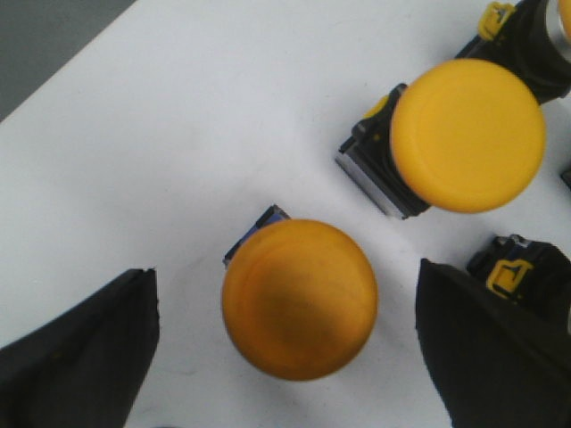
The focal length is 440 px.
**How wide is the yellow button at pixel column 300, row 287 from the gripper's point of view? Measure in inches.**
1.5

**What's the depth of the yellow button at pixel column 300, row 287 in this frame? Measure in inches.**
4.1

